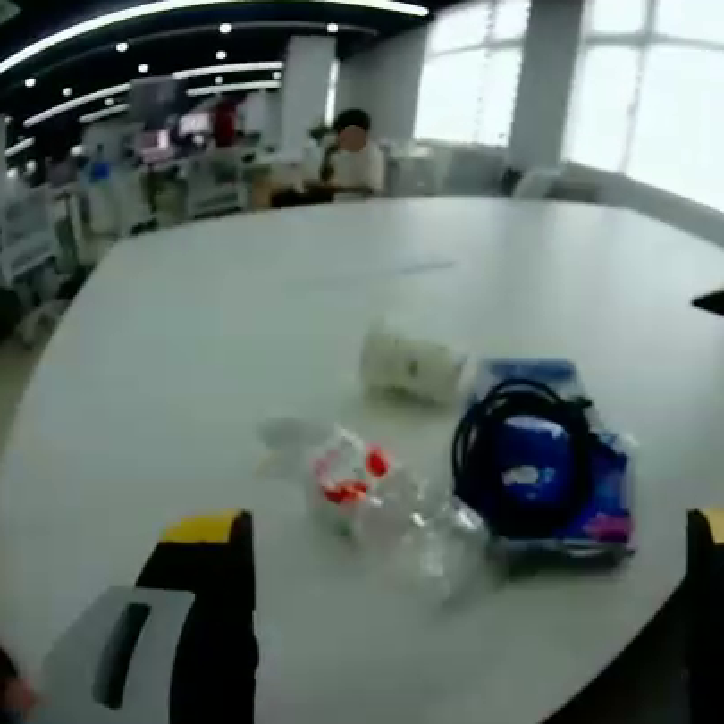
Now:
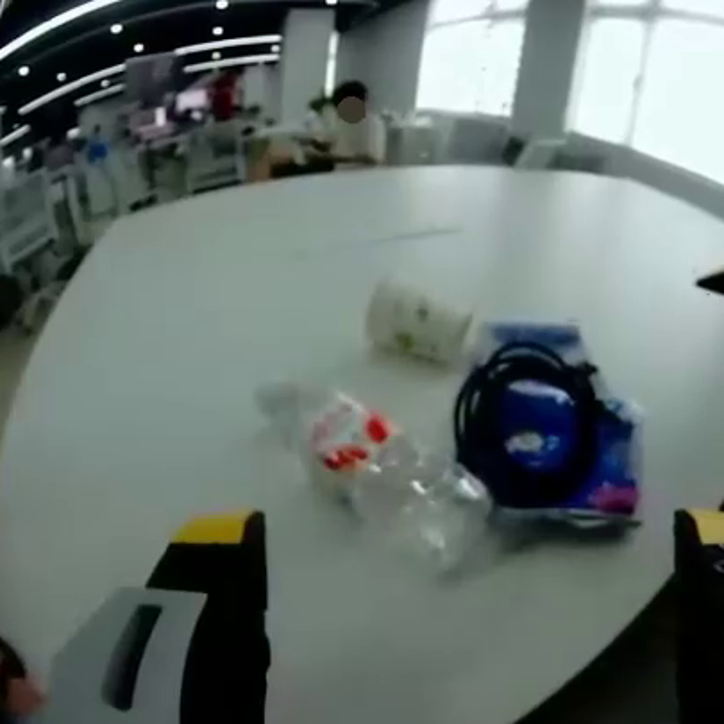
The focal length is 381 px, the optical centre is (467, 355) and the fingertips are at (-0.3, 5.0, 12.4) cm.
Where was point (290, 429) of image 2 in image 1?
[291, 463]
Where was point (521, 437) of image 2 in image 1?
[517, 470]
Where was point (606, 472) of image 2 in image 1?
[601, 503]
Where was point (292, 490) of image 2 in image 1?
[292, 520]
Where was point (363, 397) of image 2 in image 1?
[363, 433]
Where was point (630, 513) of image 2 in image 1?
[624, 542]
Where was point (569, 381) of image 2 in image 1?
[564, 415]
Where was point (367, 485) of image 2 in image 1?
[367, 517]
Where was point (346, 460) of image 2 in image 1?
[347, 494]
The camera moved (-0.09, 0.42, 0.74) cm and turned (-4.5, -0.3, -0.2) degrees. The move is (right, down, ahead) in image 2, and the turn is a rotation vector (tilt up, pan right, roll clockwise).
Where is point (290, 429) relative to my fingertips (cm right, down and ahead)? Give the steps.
Match in image 1: (291, 463)
Lens distortion: too large to triangulate
Depth by eye ≈ 25.4 cm
Right of the camera ≈ -13.0 cm
Down from the camera ≈ 5.5 cm
From the fingertips = (right, down, depth) - fingertips = (-13.0, 5.5, 25.4) - (-0.3, 5.0, 12.4) = (-12.7, 0.5, 13.0) cm
Is that point where the fingertips would close? no
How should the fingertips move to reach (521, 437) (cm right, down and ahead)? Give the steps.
Match in image 1: (517, 470)
Lens distortion: small
Corrected for the turn = (517, 470) rotated by (4.5, 0.3, 0.2) degrees = (518, 438)
Parallax in x = 518 - 521 = -3 px, too small to triangulate
Depth by eye ≈ 26.6 cm
Right of the camera = (x - centre x) × depth / focal length = (521 - 467) × 26.6 / 381 = 3.8 cm
Down from the camera = (y - centre y) × depth / focal length = (437 - 355) × 26.6 / 381 = 5.7 cm
From the fingertips = (right, down, depth) - fingertips = (3.8, 5.7, 26.6) - (-0.3, 5.0, 12.4) = (4.1, 0.7, 14.2) cm
Is that point where the fingertips would close? no
